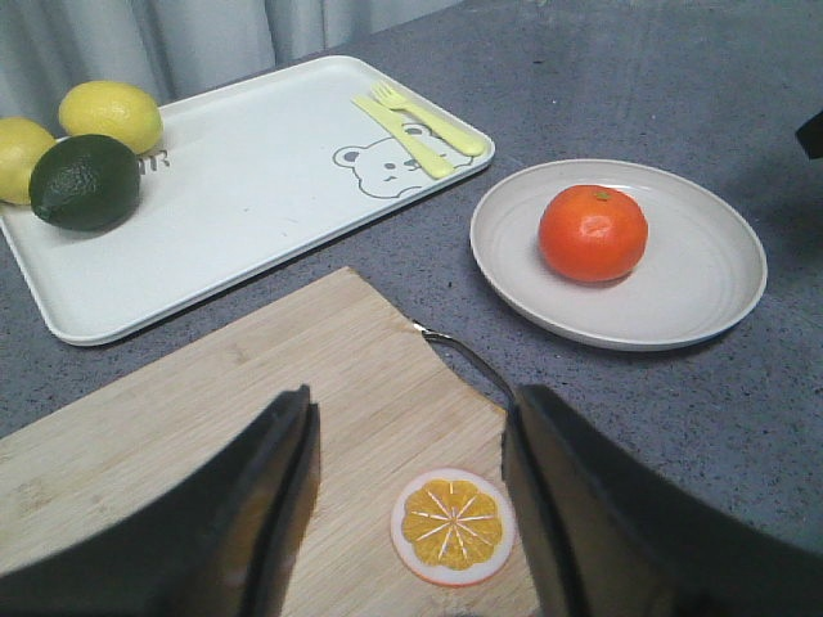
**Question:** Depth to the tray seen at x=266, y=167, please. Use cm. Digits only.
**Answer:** 55.4

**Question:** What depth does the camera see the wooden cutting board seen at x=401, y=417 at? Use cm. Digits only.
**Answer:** 34.8

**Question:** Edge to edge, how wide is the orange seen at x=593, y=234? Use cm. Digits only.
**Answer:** 7.0

